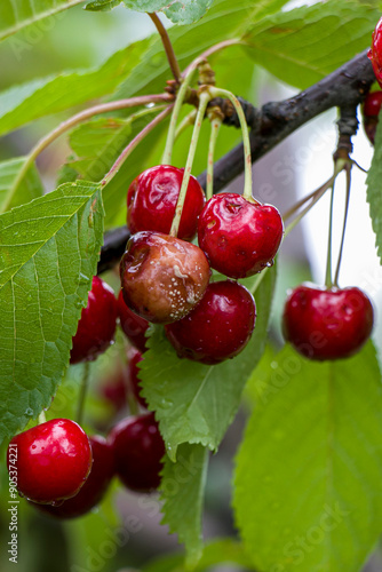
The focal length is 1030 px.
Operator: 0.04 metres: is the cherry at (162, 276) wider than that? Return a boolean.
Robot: False
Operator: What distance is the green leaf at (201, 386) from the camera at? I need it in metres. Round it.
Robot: 0.26 metres
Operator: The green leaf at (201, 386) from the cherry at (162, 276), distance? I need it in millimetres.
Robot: 49 millimetres
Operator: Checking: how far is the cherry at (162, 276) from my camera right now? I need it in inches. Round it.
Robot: 9 inches
